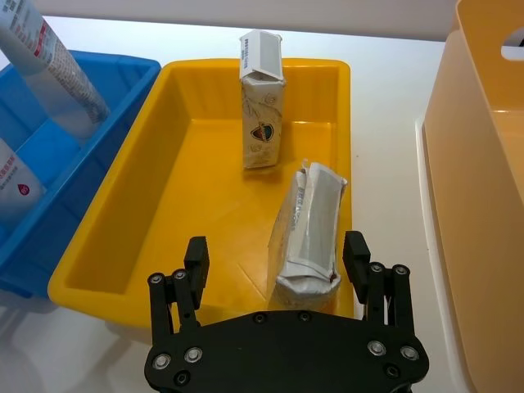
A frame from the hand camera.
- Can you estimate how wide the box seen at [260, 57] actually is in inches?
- 1.2 in
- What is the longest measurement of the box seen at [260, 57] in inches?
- 4.4 in
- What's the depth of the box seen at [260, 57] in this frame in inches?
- 9.3 in
